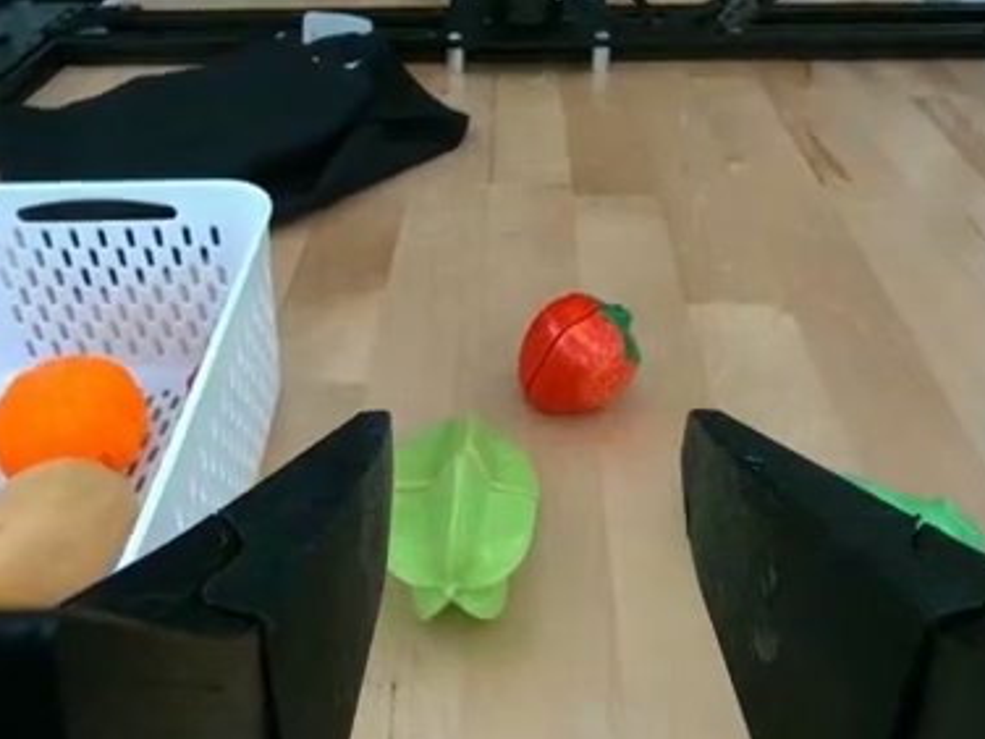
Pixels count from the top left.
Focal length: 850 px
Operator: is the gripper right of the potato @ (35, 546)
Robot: yes
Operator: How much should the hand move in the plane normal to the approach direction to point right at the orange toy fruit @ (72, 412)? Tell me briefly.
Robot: Shift 5.7 inches to the left and 3.1 inches down.
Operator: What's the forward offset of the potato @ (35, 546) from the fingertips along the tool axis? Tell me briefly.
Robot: About 4.1 inches.
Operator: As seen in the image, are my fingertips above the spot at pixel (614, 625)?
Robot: Yes.
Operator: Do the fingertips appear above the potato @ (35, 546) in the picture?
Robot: Yes.
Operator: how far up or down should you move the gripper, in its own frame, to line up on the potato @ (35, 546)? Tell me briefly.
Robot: I'd say 3.6 inches down.
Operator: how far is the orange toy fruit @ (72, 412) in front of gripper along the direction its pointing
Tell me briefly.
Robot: Around 6.4 inches to go.
